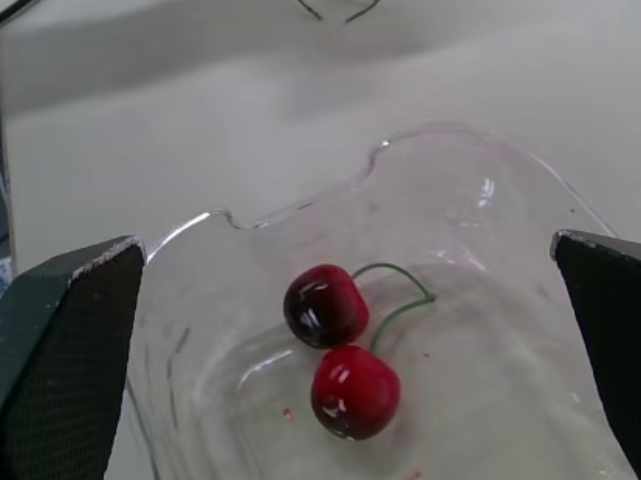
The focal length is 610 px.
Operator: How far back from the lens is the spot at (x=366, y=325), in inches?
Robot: 9.4
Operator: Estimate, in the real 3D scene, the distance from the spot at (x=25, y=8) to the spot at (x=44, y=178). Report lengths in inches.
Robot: 5.5
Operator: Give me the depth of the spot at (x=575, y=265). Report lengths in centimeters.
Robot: 9.8
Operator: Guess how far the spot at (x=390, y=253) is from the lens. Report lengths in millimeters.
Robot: 266
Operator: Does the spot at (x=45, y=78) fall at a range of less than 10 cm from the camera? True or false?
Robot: False
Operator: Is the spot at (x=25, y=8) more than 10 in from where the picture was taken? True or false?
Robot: True
